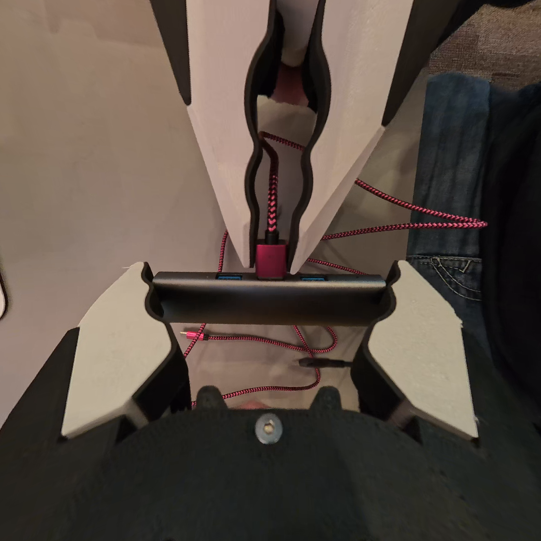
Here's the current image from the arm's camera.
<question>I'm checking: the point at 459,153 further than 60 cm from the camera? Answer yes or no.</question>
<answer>no</answer>
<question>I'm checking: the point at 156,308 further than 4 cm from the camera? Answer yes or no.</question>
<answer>yes</answer>
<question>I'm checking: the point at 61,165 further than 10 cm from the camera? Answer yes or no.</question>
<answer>yes</answer>
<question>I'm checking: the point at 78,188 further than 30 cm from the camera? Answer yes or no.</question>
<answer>no</answer>
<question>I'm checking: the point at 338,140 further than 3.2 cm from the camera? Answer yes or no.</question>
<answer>yes</answer>
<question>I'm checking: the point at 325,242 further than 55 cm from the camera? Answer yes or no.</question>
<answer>no</answer>
